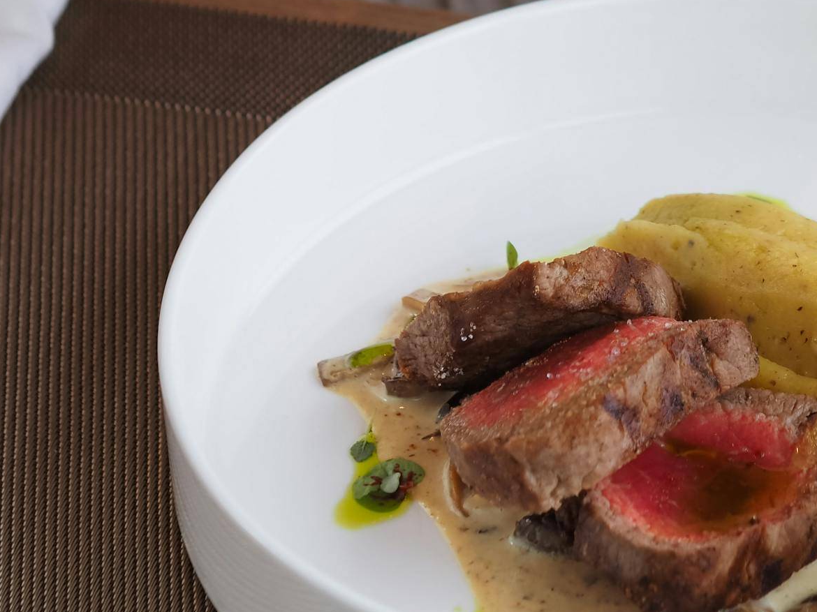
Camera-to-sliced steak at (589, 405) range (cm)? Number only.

51.9

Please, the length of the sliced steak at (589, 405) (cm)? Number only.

6.7

